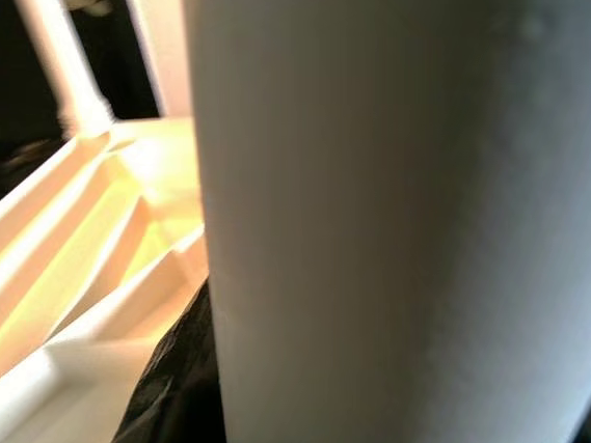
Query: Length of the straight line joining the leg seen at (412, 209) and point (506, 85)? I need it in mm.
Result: Estimated: 16 millimetres.
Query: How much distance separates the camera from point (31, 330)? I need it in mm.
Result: The camera is 308 millimetres from point (31, 330).
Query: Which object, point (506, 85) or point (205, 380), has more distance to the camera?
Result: The more distant is point (205, 380).
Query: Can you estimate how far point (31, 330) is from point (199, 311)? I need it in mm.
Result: Looks like 297 millimetres.
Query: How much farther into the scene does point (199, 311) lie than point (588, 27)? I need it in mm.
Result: Point (199, 311) is 33 millimetres farther back.
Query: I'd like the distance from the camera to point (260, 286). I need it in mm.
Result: Approximately 60 millimetres.
